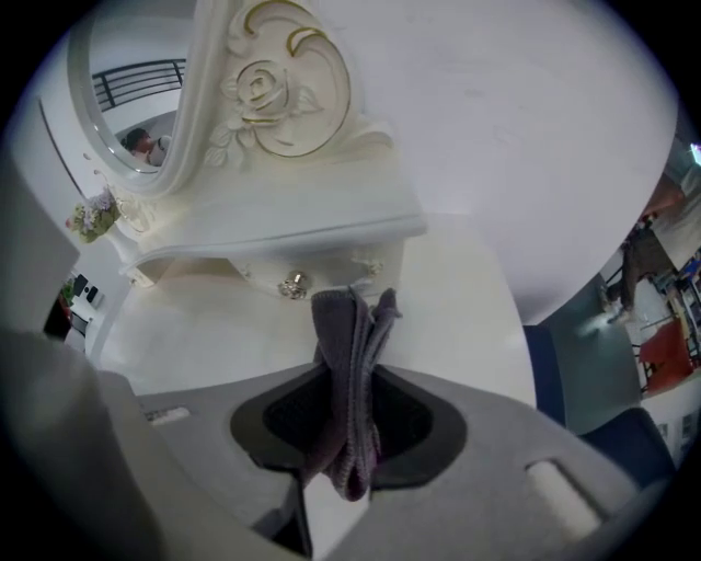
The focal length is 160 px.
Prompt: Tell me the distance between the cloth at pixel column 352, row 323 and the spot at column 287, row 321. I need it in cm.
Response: approx 9.3 cm

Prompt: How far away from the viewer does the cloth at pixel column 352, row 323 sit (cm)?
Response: Its depth is about 9.9 cm.

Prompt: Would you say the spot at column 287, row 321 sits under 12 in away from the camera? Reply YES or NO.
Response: YES.

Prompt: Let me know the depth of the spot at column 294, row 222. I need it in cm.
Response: Approximately 10.2 cm.

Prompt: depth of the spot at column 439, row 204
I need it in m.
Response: It's 0.194 m away.

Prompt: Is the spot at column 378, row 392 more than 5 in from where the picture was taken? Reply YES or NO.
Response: NO.

